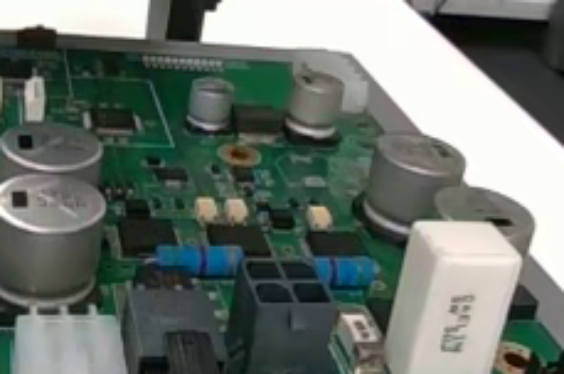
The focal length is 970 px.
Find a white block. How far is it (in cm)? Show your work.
Location: (451, 306)
Endpoints: (396, 297), (503, 324)
Size in the image = sqrt((503 - 396)^2 + (324 - 297)^2) = 110 px
Physical size: about 1.6 cm
Distance = focal length * physical size / size in the image = 970 * 1.6 / 110 = 14.1 cm
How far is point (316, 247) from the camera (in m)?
0.177
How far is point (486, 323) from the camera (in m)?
0.143
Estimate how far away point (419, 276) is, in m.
0.143
